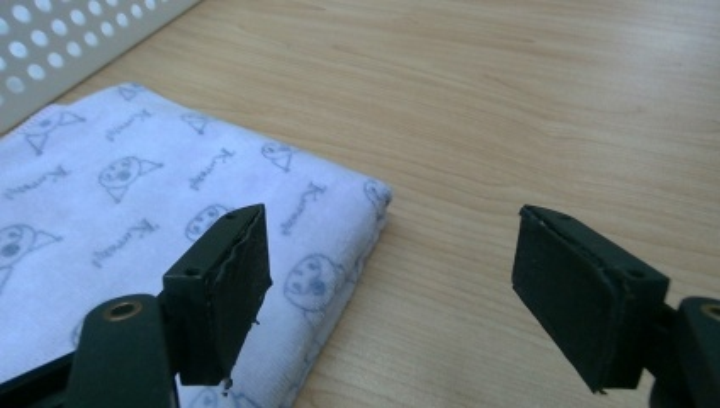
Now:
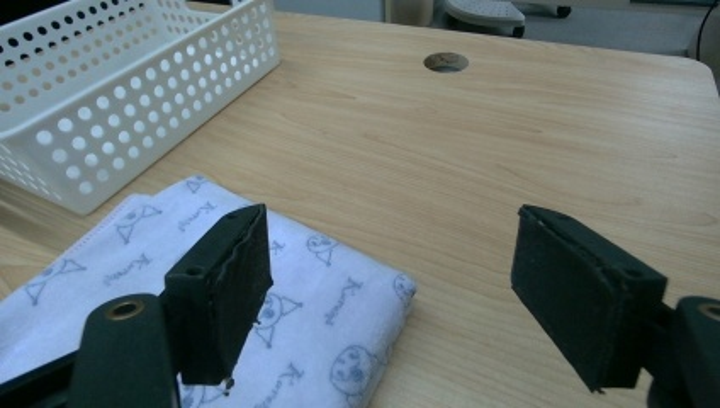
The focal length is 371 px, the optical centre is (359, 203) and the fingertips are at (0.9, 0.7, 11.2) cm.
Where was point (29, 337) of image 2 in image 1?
out of view
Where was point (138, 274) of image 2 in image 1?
[52, 187]
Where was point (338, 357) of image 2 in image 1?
[295, 268]
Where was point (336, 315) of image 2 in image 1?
[295, 223]
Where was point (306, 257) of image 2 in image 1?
[260, 163]
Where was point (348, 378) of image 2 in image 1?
[307, 291]
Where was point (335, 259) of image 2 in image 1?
[295, 164]
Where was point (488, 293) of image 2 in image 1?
[474, 205]
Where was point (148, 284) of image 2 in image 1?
[65, 198]
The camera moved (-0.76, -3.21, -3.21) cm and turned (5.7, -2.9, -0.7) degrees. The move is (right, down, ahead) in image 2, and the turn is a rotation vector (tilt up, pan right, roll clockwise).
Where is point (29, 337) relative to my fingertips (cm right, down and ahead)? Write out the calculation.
Same point in image 1: out of view, so can't triangulate
Estimated depth ≈ 18.2 cm
Right of the camera = (x − centre x) × depth ÷ focal length = (29 − 359) × 18.2 ÷ 371 = -16.2 cm
Down from the camera = (y − centre y) × depth ÷ focal length = (337 − 203) × 18.2 ÷ 371 = 6.6 cm
Offset = (right, down, depth) − fingertips = (-16.2, 6.6, 18.2) − (0.9, 0.7, 11.2) = (-17.1, 5.9, 7.0) cm
Between the fingers? no
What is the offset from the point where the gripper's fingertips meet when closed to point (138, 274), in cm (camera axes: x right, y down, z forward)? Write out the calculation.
Same point in image 1: (52, 187)
Lens distortion: small
Without the rotation = (52, 187) rotated by (-5.7, 2.9, 0.7) degrees = (82, 220)
Disparity in x = 82 − 138 = -56 px
Pixels from centre = 82 − 359 = -277 px
Depth = (focal length × move right − pixels from centre × move ahead) ÷ disparity = (371 × (-0.76) − (-277) × (-3.21)) ÷ (-56) = (-281.96 − 889.17) ÷ (-56) = -1171.13 ÷ (-56) = 20.9 cm
Right of the camera ≈ -12.6 cm
Down from the camera ≈ 4.0 cm
Offset = (right, down, depth) − fingertips = (-12.6, 4.0, 20.9) − (0.9, 0.7, 11.2) = (-13.5, 3.3, 9.7) cm
Between the fingers? no
